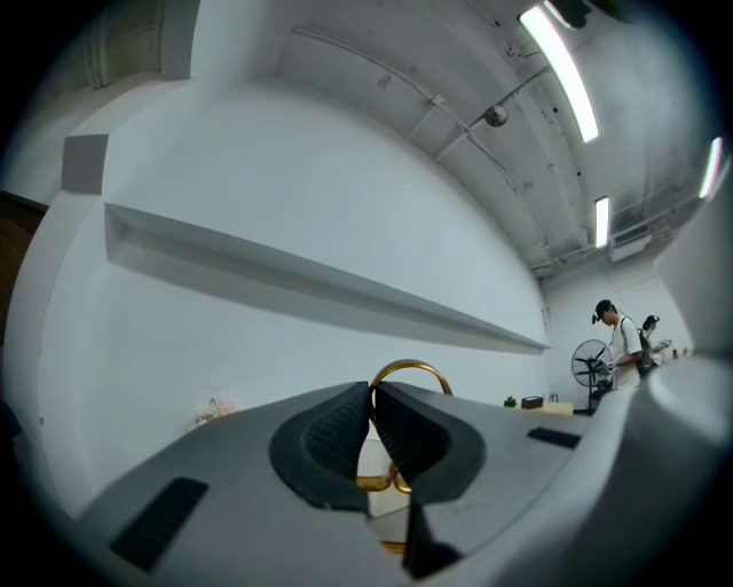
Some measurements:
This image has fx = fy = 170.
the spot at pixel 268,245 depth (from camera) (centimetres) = 45.5
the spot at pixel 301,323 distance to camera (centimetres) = 59.7
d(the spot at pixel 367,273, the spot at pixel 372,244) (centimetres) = 13.6
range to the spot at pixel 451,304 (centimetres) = 83.1
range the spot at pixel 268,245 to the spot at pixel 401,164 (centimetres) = 113.8
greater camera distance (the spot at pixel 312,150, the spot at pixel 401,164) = spot at pixel 401,164
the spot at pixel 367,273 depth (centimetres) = 60.8
